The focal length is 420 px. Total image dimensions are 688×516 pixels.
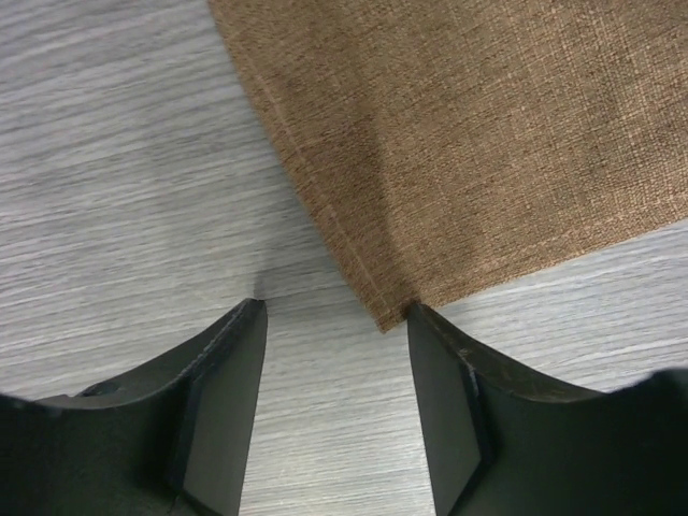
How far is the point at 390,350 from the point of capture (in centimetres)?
16.0

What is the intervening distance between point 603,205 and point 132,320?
170 millimetres

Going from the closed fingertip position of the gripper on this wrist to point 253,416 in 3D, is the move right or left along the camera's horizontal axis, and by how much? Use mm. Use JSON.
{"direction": "left", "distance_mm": 25}

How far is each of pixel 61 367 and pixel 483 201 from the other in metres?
0.172

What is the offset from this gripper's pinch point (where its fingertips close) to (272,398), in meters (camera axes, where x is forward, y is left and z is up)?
(0.021, 0.026, -0.038)

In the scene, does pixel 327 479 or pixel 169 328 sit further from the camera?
pixel 327 479

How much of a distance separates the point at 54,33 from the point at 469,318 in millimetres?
159

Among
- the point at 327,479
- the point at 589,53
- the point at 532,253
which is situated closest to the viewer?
the point at 589,53

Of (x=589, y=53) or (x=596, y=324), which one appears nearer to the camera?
(x=589, y=53)

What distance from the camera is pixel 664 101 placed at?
0.124 m

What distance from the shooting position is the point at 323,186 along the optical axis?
5.33 inches

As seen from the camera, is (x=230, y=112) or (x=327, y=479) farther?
(x=327, y=479)

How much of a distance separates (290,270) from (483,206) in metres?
0.068

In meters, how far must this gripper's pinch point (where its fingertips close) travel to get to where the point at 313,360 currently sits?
0.026

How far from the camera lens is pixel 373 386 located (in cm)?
16.7

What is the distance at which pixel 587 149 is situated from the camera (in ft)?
0.424

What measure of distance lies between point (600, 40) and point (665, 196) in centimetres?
5.5

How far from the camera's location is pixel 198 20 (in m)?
0.118

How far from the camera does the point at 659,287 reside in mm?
148

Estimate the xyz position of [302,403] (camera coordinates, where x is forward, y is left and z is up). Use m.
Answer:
(0.171, 0.017, -0.058)

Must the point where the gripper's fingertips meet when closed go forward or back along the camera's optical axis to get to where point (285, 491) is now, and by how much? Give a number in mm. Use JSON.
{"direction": "forward", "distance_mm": 42}

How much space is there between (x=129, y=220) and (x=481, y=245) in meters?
0.119

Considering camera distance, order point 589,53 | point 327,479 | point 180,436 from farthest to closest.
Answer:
point 327,479, point 589,53, point 180,436

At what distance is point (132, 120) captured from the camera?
0.424ft

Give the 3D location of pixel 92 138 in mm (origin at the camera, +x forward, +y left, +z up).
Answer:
(132, 79, 39)

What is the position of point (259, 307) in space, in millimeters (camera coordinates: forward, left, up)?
(141, 29, -16)

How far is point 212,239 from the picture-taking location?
0.144 metres
